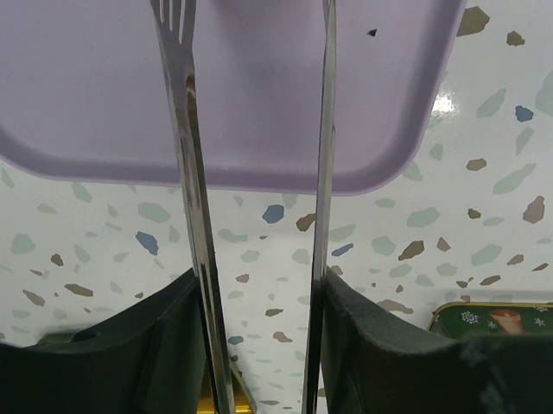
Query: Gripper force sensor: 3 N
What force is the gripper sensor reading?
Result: The gripper force sensor reads 3 N.
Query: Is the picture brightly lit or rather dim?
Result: It is rather dim, with only a small bright reflection near the right side.
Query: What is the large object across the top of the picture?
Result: A light purple tray
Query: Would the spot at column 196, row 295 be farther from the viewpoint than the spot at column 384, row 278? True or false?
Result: false
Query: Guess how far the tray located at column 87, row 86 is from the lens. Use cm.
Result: The depth is 16.1 cm.
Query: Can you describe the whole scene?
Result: Two metal utensils, one of them a fork, are held by dark gripper fingers over a light purple tray. The tray sits on a white surface speckled with green, brown and blue chips. Part of a green object with a picture on it shows in the lower right corner, and something yellow shows at the bottom.
